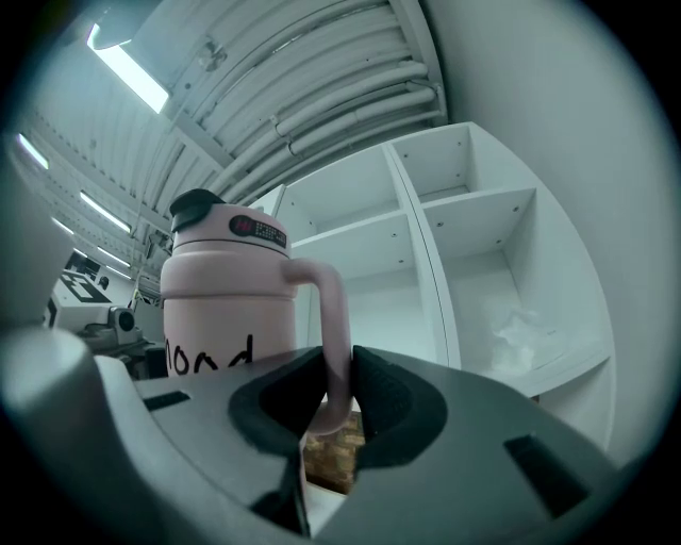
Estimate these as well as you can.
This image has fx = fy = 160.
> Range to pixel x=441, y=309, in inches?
Looks like 7.6 in.
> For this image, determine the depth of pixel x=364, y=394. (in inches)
The camera is 3.3 in from pixel x=364, y=394.
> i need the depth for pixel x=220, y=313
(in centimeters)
Roughly 7.6 cm from the viewpoint.
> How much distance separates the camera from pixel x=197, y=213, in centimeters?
Somewhere near 7.7 cm.
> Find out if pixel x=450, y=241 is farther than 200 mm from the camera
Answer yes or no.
yes
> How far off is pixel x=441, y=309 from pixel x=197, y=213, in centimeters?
Best guess: 26.8 cm.
